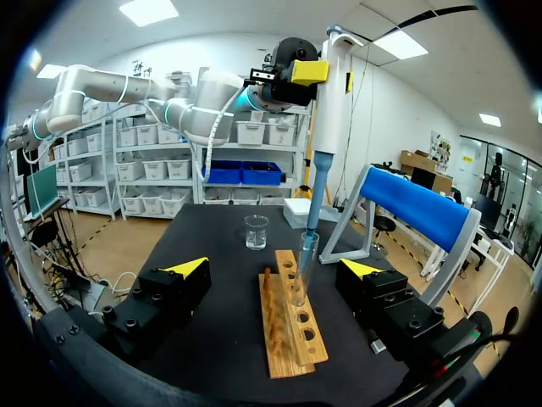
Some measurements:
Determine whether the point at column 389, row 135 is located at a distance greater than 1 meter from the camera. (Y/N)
Y.
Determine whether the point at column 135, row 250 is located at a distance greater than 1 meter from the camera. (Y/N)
Y.
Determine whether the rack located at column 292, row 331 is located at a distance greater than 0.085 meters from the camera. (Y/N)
Y.
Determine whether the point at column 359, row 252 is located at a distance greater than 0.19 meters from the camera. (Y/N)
Y.
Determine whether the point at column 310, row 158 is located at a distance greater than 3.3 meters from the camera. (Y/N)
N.
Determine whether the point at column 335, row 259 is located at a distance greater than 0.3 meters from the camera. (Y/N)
Y.
